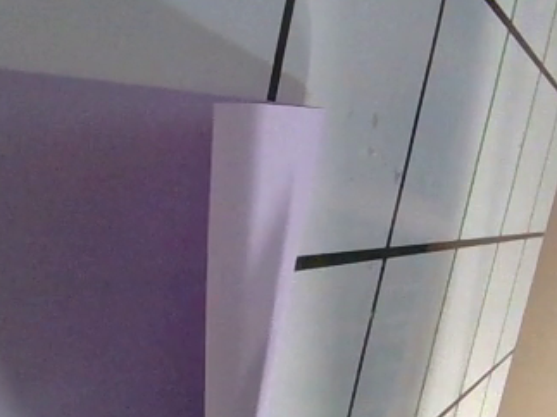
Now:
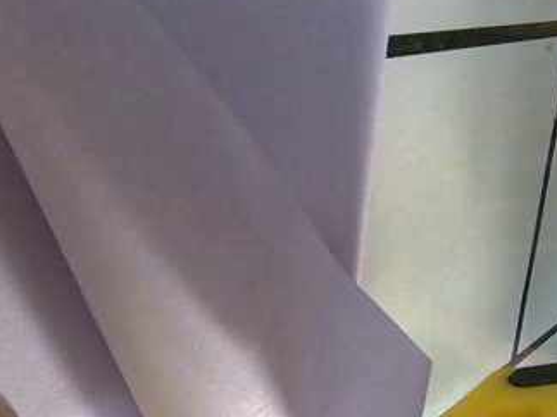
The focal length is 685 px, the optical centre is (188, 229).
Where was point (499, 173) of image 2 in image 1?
[329, 362]
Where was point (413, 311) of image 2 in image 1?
out of view
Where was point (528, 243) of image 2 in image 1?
out of view
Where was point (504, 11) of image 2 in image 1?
[343, 242]
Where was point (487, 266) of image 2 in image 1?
out of view
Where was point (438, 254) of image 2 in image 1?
out of view
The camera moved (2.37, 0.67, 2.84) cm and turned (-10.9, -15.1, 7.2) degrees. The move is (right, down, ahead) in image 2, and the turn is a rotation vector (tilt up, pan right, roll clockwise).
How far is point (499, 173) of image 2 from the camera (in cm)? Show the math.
In image 1: (329, 362)
Lens distortion: small
Corrected for the turn = (329, 362) rotated by (10.9, 15.1, -7.2) degrees = (538, 204)
Parallax in x = 538 − 499 = 39 px
Pixels from centre = 538 − 188 = 350 px
Depth = (focal length × move right − pixels from centre × move ahead) ÷ parallax = (685 × 2.37 − 350 × 2.84) ÷ 39 = (1623.45 − 994) ÷ 39 = 629.45 ÷ 39 = 16.1 cm
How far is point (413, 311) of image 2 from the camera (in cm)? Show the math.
In image 1: out of view, so can't triangulate
Estimated depth ≈ 15.5 cm
